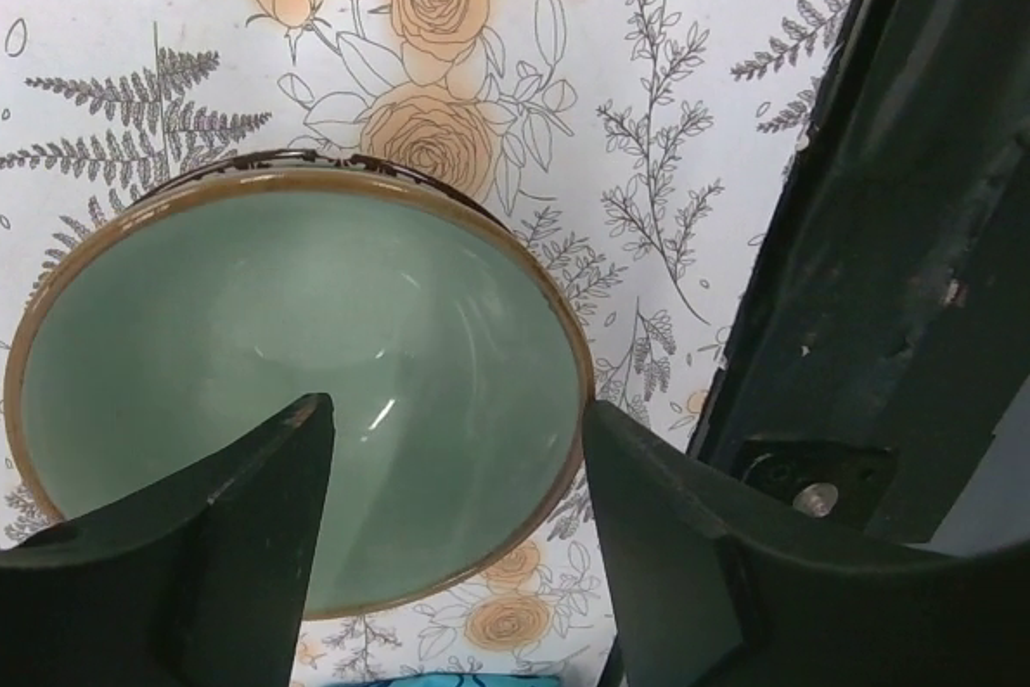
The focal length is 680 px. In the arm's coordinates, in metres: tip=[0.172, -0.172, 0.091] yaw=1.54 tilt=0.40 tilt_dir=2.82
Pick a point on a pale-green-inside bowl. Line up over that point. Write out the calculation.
Pale-green-inside bowl: at (412, 365)
Where the gripper would land: (450, 382)
Offset right in the image ~ -0.008 m
Offset up in the image ~ 0.001 m
Image right, in the arm's axes = (cos(yaw), sin(yaw)) = (cos(1.54), sin(1.54)) = (0.031, 1.000)
Image up, in the arm's axes = (-sin(yaw), cos(yaw)) = (-1.000, 0.031)
Move = offset right * image right + offset up * image up = -0.008 * (0.031, 1.000) + 0.001 * (-1.000, 0.031) = (-0.001, -0.008) m
New position = tip + move = (0.172, -0.172) + (-0.001, -0.008) = (0.171, -0.180) m
Distance to move = sqrt((-0.001)**2 + (-0.008)**2) = 0.008 m
Lined up to begin with (within 0.02 m)? 0.008 < 0.02, so yes
